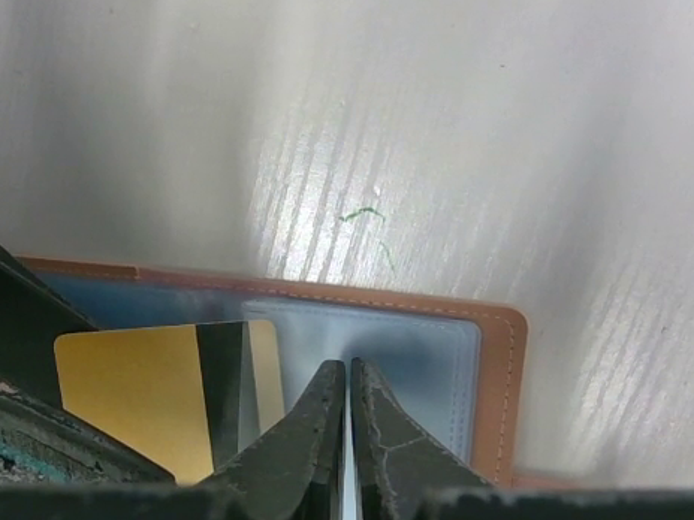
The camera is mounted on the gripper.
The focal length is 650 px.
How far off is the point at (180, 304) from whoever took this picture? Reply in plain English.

The depth is 0.167 meters.

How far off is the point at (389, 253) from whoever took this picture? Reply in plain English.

The depth is 0.155 meters.

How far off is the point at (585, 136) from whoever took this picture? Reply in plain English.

The depth is 0.141 meters.

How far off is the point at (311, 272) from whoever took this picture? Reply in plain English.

The depth is 0.160 meters.

